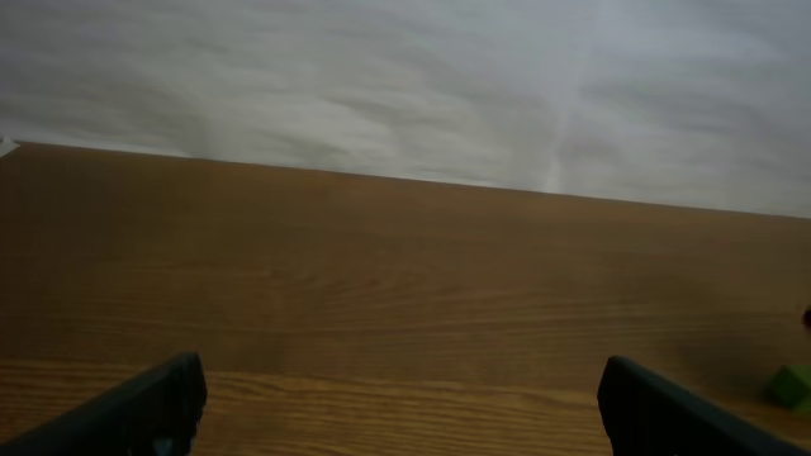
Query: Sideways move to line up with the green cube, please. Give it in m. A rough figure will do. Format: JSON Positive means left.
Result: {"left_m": -0.31}
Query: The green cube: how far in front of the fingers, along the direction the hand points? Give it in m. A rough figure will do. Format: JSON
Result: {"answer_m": 0.19}
